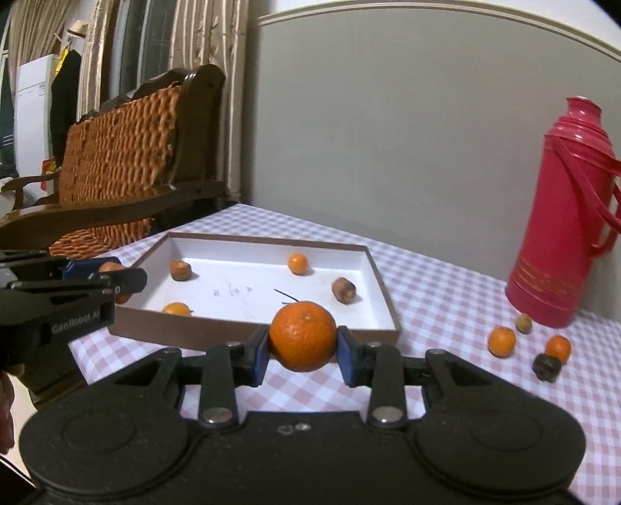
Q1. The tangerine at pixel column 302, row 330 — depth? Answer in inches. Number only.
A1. 5.0

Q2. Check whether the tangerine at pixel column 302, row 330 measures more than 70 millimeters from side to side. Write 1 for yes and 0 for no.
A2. 0

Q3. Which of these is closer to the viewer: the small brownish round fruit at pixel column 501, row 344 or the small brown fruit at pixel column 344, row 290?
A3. small brownish round fruit

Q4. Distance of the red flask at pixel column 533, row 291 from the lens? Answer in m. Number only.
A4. 0.348

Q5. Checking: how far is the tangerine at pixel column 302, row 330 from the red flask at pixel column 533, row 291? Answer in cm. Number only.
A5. 42.7

